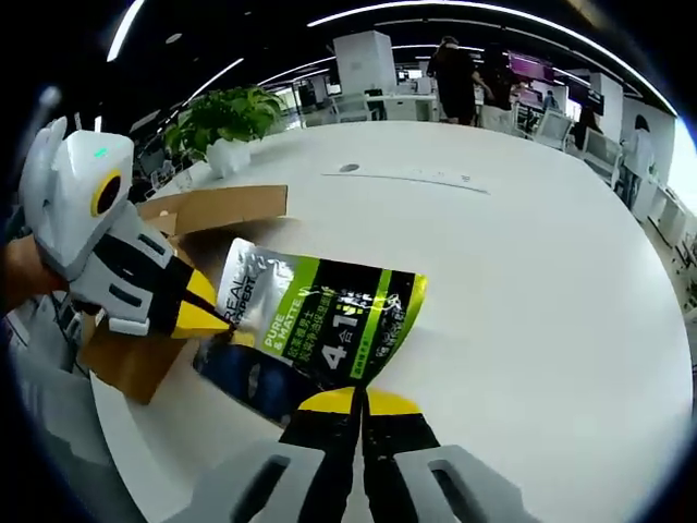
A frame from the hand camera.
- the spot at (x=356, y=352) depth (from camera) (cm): 13.1
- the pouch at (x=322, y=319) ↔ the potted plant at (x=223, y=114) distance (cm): 65.5
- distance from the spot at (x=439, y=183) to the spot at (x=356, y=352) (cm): 29.6
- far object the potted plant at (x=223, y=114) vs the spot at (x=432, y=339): potted plant at (x=223, y=114)
